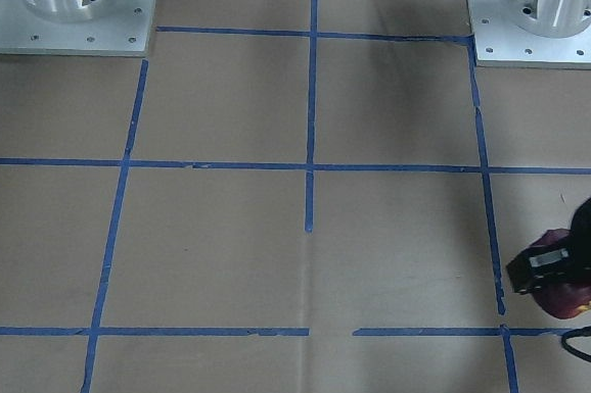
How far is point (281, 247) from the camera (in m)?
0.906
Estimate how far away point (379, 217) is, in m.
0.939
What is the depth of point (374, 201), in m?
0.948
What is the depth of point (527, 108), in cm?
103.8
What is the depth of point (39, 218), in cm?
90.8
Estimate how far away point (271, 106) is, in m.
1.016
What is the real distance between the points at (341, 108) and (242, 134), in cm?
14.5
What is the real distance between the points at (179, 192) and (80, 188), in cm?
12.9
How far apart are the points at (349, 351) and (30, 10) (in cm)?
70.6
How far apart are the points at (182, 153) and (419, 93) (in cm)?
35.1
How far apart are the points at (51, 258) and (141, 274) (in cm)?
11.6
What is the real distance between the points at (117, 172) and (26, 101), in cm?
18.7
